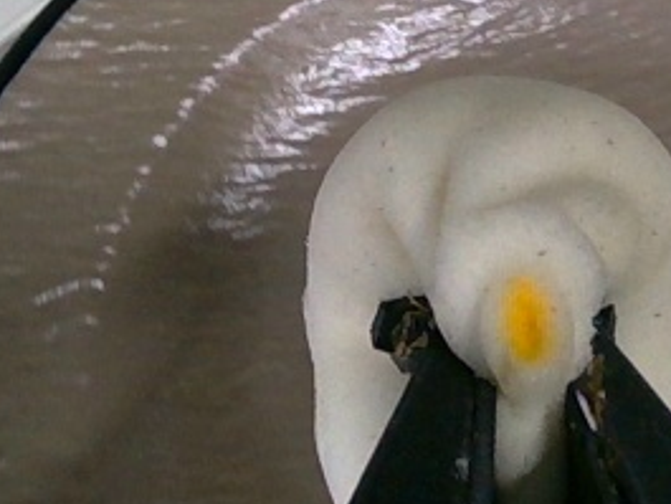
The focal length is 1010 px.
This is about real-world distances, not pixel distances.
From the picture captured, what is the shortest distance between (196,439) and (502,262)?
9.5cm

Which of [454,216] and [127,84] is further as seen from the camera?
[127,84]

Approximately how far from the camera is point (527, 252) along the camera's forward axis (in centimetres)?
8.4

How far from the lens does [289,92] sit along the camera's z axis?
0.18 metres

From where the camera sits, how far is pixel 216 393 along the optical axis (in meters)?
0.17

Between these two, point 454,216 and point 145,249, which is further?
point 145,249

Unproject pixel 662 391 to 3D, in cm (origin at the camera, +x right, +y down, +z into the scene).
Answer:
(3.2, 1.3, 9.8)

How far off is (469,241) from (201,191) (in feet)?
0.33

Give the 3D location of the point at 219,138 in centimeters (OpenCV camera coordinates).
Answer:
(-2.0, -2.0, 18.1)

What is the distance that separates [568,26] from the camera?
184 millimetres

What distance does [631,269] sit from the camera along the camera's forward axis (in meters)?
0.09

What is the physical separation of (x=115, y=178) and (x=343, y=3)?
0.172ft

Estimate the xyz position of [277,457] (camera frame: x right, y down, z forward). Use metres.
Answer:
(-0.009, 0.032, 0.167)

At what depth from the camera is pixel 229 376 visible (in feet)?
0.56

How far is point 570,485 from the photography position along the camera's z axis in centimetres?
8.0

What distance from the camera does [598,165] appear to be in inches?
3.71

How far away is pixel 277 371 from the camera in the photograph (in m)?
0.17

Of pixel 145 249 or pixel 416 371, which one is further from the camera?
pixel 145 249

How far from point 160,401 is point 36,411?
0.062 ft

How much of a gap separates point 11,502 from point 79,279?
1.39 inches
